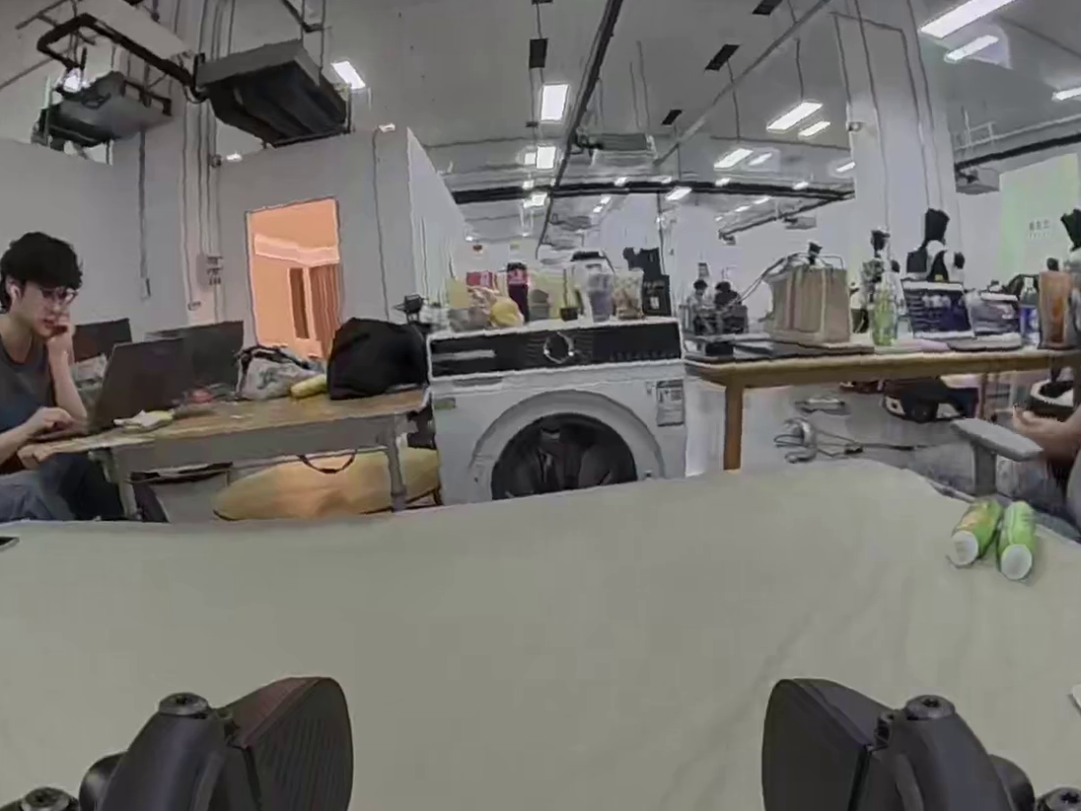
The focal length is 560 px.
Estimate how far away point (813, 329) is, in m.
1.289
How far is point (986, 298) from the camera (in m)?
1.555
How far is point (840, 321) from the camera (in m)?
1.270
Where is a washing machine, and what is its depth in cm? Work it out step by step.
Pixel: (539, 405)
Edge pixels: (434, 419), (683, 393)
Size in the image = sqrt((683 - 434)^2 + (419 - 393)^2) = 250 px
Real size ≈ 58.0 cm
Depth = focal length * real size / size in the image = 560 * 58.0 / 250 = 129.9 cm
